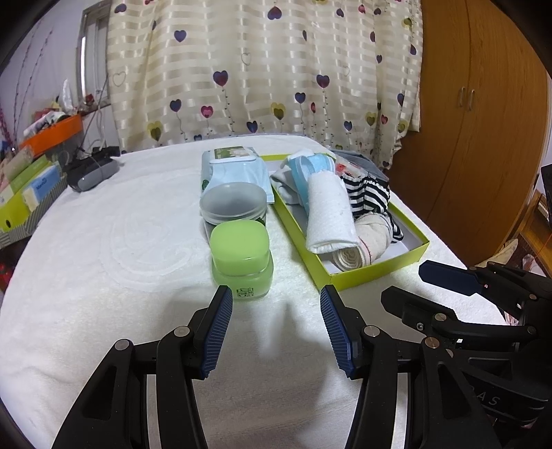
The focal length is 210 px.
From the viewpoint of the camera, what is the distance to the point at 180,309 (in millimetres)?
175

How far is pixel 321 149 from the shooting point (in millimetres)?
527

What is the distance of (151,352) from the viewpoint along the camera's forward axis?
0.217 ft

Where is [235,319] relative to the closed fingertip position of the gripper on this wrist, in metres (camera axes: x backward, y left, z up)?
(-0.042, 0.035, -0.039)

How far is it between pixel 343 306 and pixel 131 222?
12.11 inches

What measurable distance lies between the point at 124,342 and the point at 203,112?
30.86 inches

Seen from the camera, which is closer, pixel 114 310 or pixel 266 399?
pixel 266 399

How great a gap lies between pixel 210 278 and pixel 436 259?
0.288 meters

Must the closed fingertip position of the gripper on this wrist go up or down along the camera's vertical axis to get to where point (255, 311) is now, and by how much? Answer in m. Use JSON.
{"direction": "down", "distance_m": 0.034}

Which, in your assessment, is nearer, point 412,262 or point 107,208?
point 412,262

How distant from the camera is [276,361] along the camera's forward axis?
5.74 inches

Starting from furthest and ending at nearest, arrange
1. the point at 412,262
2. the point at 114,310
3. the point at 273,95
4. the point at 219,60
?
1. the point at 273,95
2. the point at 219,60
3. the point at 412,262
4. the point at 114,310

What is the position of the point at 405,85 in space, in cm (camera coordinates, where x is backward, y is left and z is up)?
(-66.1, -59.9, 68.8)

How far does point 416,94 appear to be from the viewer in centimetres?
68.8

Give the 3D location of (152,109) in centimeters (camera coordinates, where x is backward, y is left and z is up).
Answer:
(-54.0, 41.6, 42.4)

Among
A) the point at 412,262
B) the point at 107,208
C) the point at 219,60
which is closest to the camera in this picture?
the point at 412,262

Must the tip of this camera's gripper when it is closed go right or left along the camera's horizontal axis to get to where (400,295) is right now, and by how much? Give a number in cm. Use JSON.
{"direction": "right", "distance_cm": 7.8}

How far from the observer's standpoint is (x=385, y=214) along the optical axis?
0.246 m

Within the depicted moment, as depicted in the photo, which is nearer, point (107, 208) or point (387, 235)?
point (387, 235)

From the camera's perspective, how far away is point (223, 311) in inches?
3.95

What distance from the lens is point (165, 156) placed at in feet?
1.520

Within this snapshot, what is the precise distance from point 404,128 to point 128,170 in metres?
1.129

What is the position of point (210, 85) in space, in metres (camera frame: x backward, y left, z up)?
(-0.607, 0.234, 0.540)

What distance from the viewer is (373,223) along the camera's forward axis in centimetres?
20.3

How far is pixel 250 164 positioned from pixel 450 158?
936 mm

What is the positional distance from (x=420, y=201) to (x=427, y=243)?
899 mm

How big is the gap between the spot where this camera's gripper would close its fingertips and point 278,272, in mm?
85
